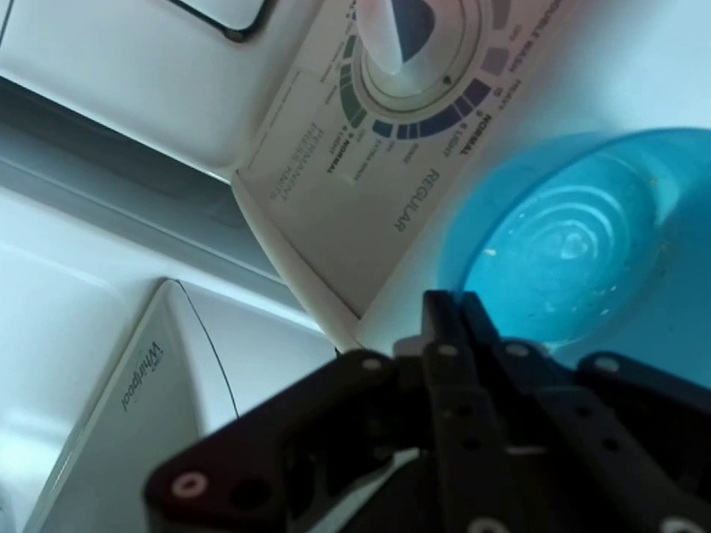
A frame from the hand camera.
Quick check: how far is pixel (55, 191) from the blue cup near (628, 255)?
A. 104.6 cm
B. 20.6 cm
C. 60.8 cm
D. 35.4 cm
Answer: D.
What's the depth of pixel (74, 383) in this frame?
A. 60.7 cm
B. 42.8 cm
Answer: B.
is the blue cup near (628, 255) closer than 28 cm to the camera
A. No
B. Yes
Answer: B.
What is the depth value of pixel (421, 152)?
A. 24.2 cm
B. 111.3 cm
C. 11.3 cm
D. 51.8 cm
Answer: A.
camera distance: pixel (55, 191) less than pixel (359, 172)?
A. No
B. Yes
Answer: A.
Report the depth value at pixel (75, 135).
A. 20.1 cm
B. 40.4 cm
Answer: B.
